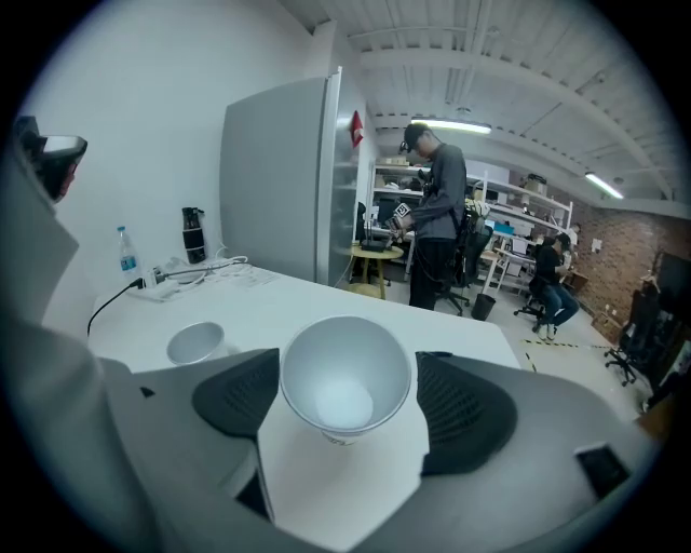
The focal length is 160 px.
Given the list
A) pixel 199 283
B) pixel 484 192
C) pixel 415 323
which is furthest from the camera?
pixel 484 192

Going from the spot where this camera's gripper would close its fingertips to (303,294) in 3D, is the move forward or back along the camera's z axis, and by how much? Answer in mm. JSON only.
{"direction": "forward", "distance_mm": 346}

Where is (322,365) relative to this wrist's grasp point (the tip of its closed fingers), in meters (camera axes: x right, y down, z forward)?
(-0.009, 0.011, -0.003)

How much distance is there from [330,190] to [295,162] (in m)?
0.179

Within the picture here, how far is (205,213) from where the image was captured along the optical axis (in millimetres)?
634

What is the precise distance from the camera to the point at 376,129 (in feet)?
8.754

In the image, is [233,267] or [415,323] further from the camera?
[233,267]

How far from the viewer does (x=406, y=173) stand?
2.672m

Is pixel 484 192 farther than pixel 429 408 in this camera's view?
Yes

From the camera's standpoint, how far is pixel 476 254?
57.10 inches

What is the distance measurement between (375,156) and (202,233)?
3361mm

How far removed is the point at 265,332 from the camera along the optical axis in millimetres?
300

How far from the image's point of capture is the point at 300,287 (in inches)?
19.24

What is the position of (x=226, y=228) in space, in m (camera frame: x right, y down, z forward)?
(-0.577, -0.220, 0.670)

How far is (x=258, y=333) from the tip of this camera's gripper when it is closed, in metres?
0.260

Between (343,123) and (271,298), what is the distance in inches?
25.84

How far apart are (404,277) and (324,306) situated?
2448 mm

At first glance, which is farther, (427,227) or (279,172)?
(427,227)

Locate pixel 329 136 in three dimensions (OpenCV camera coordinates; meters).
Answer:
(-0.050, -0.444, 0.433)

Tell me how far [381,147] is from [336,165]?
337.5cm

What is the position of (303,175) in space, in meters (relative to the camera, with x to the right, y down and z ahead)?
(-0.145, -0.344, 0.509)

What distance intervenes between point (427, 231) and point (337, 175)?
64.1cm

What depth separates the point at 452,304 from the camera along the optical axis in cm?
191.8

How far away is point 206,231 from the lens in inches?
25.82

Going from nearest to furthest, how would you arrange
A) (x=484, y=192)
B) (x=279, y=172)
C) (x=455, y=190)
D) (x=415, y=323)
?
(x=415, y=323), (x=279, y=172), (x=455, y=190), (x=484, y=192)

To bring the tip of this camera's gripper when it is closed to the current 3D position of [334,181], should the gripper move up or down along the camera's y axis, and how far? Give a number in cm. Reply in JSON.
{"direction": "up", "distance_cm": 36.2}

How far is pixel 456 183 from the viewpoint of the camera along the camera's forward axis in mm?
718
